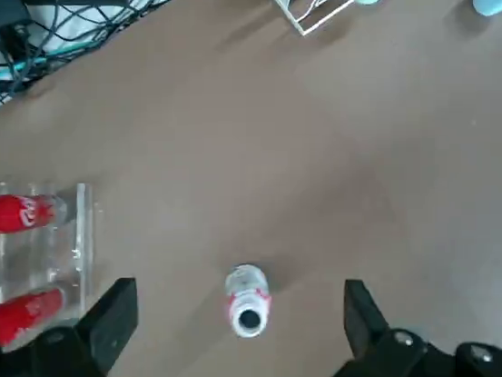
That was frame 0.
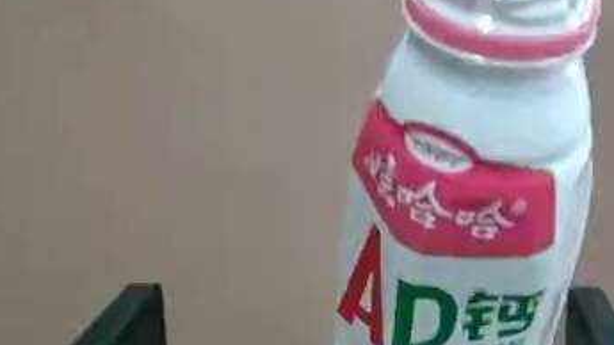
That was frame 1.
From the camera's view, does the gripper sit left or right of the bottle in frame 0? Right
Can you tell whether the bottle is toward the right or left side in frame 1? Right
